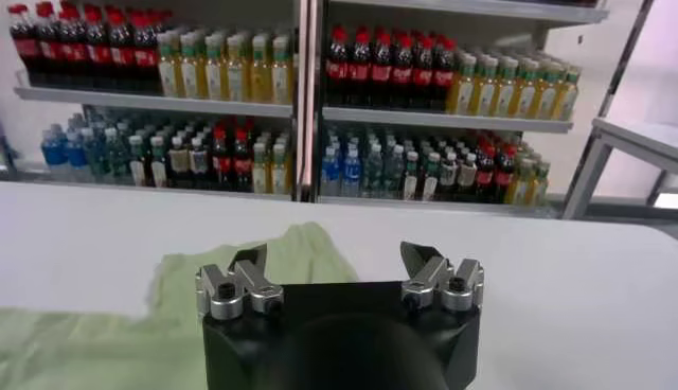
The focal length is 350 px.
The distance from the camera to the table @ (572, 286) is 12 inches.
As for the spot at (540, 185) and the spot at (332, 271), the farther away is the spot at (540, 185).
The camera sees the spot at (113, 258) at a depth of 11 inches.
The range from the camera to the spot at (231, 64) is 44 inches.
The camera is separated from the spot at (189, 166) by 49 inches.
